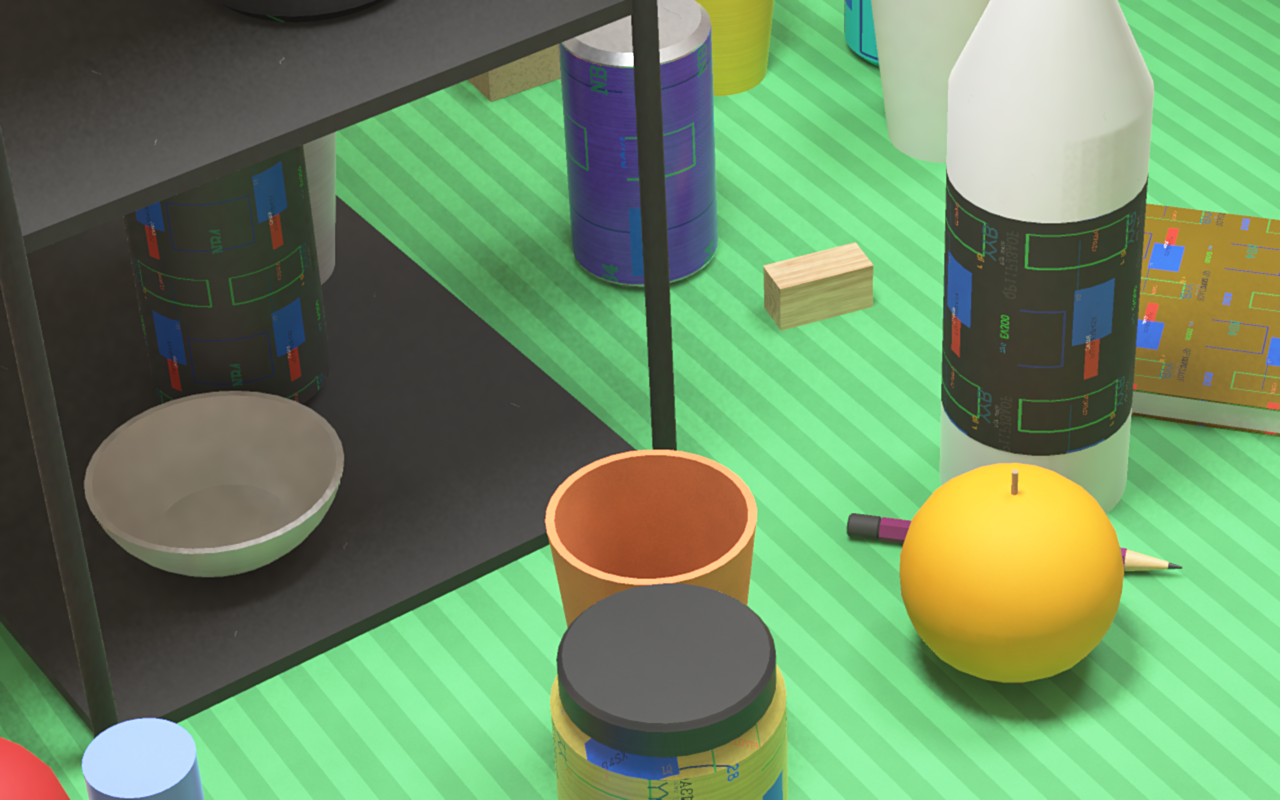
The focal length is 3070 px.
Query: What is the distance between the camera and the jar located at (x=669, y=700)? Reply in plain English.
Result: In this image, the depth of the jar located at (x=669, y=700) is roughly 0.98 meters.
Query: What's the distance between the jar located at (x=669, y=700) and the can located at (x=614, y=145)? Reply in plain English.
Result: The actual distance between the jar located at (x=669, y=700) and the can located at (x=614, y=145) is close to 0.40 meters.
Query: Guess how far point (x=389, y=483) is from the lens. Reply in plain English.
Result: From the look of it, point (x=389, y=483) is 1.26 meters from the camera.
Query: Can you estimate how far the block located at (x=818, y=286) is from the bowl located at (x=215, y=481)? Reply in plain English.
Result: A string stretched from the bowl located at (x=215, y=481) to the block located at (x=818, y=286) would measure 0.28 meters.
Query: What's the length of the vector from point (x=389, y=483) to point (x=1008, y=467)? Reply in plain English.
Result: The distance of point (x=389, y=483) from point (x=1008, y=467) is about 0.27 meters.
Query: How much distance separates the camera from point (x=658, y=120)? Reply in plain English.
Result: The distance from the camera to point (x=658, y=120) is 1.15 meters.
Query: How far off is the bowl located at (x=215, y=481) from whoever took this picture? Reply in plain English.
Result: The distance between the camera and the bowl located at (x=215, y=481) comes out to 1.25 meters.
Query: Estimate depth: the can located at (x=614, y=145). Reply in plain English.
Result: From the viewpoint of this photo, the can located at (x=614, y=145) is 1.32 meters away.
